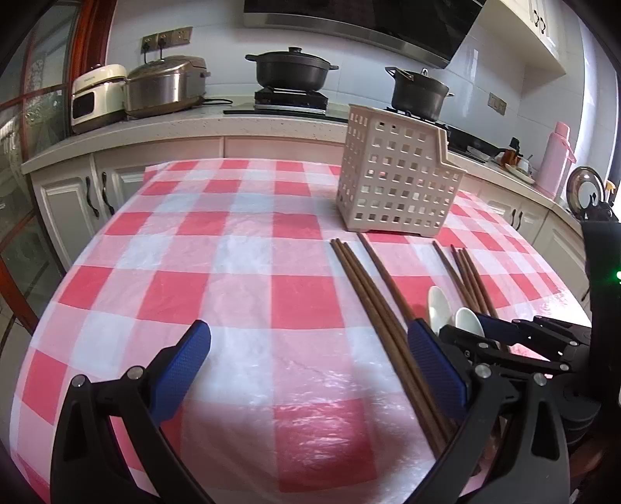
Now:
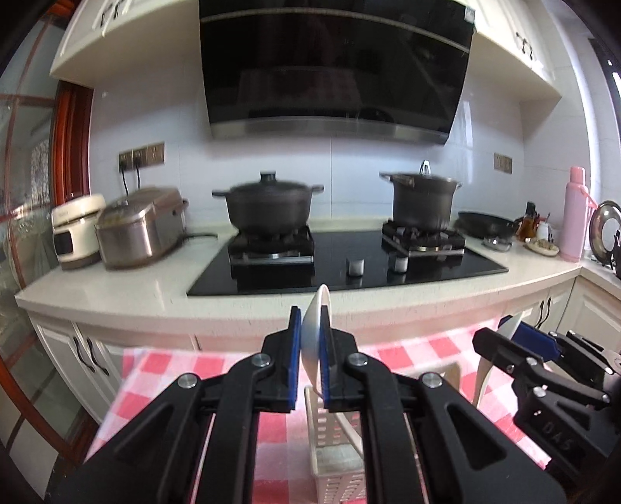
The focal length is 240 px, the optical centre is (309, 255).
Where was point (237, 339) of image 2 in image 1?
[264, 143]
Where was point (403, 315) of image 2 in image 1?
hidden
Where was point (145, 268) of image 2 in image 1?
[169, 114]
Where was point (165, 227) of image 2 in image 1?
[192, 84]
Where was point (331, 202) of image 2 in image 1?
[337, 91]
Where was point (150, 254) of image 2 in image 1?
[176, 102]
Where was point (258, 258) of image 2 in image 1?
[280, 104]
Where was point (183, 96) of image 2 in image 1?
out of view
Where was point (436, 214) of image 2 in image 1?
[428, 105]
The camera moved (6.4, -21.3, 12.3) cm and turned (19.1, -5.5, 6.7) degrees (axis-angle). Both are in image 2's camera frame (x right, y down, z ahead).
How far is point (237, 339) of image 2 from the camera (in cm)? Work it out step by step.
In image 1: (264, 143)
Lens distortion: too large to triangulate
Depth ≈ 39.4 cm
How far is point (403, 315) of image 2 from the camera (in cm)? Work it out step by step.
In image 1: hidden, so can't triangulate
Depth ≈ 39.5 cm
